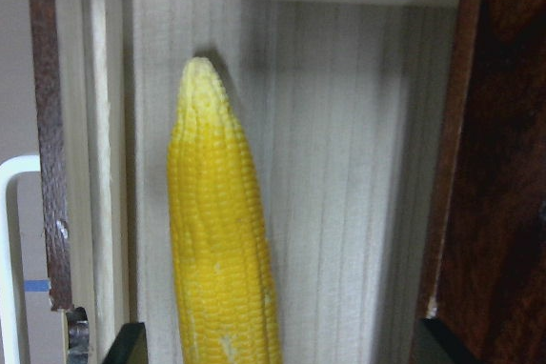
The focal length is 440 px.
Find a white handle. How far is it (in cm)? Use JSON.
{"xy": [3, 189], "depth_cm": 19.4}
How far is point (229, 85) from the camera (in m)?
0.229
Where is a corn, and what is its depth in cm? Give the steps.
Position in the image: (225, 285)
Edge pixels: (171, 234), (264, 225)
Size in the image = √((264 − 171)² + (234 − 225)²) = 93 px
True size ≈ 4.4 cm
Depth = focal length × true size ÷ size in the image = 440 × 4.4 ÷ 93 = 20.8 cm
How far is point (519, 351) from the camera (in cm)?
18.0
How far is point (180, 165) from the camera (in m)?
0.200
